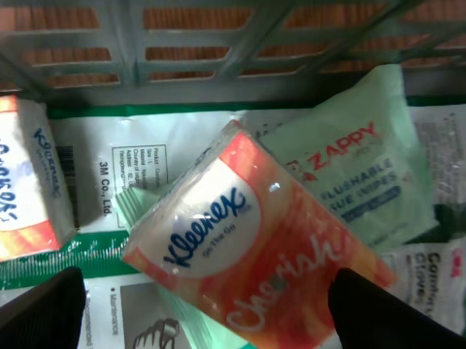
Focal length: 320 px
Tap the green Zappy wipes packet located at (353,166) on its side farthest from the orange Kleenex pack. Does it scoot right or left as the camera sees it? left
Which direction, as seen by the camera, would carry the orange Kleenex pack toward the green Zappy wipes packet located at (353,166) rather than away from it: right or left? right
